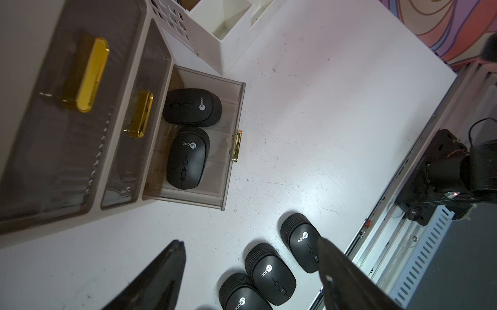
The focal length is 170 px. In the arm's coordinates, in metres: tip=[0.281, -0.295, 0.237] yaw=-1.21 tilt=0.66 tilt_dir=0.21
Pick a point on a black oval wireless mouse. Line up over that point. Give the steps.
Black oval wireless mouse: pixel (270, 273)
Spot straight below the gripper: (235, 206)
Gap right in the picture ~ 0.057 m
Gap up in the picture ~ -0.100 m
Picture right, in the arm's axes = (cos(yaw), sin(yaw)) = (cos(-1.21), sin(-1.21)) = (0.353, -0.936)
Picture up, in the arm's axes = (-sin(yaw), cos(yaw)) = (0.936, 0.353)
Move = gap right * picture right + gap up * picture up = 0.057 * (0.353, -0.936) + (-0.100) * (0.936, 0.353) = (-0.073, -0.089) m
New position = tip + move = (0.281, -0.295) + (-0.073, -0.089) = (0.208, -0.384) m
Length of the move = sqrt((-0.073)**2 + (-0.089)**2) = 0.115 m
Lined up already (within 0.02 m)? 0.115 >= 0.02, so no
